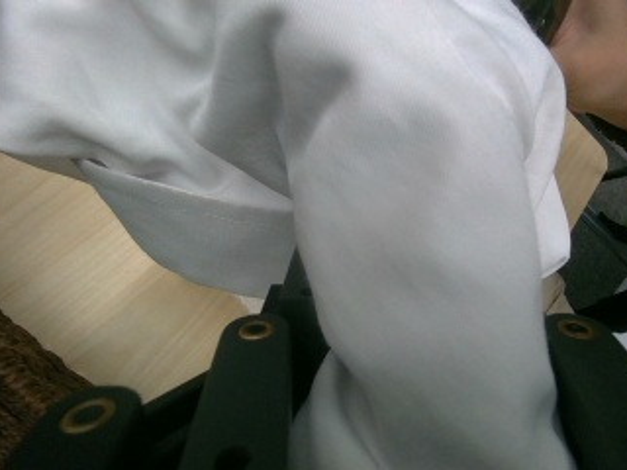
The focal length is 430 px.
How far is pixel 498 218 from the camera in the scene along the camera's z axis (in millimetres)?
56

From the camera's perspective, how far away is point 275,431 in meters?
0.055

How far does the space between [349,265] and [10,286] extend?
0.319 metres

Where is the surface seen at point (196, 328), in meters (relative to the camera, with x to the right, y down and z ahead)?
(-0.087, 0.070, 0.328)

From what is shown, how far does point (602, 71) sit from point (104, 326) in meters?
0.357

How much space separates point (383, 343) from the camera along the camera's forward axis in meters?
0.059

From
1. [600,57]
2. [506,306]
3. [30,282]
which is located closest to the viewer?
[506,306]

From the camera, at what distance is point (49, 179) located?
1.060 ft

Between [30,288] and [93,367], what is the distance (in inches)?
2.68

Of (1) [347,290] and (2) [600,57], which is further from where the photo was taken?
(2) [600,57]

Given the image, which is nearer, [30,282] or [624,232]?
[30,282]

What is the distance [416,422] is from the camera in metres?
0.059

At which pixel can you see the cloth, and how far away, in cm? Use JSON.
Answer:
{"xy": [406, 226], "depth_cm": 5.8}

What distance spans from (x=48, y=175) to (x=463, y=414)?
1.139 feet

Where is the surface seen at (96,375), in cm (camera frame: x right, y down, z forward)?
(-14.8, 9.6, 30.5)

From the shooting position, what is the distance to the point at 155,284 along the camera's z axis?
1.072 ft

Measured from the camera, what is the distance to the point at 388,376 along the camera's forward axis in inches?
2.34

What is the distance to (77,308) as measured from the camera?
1.019 ft
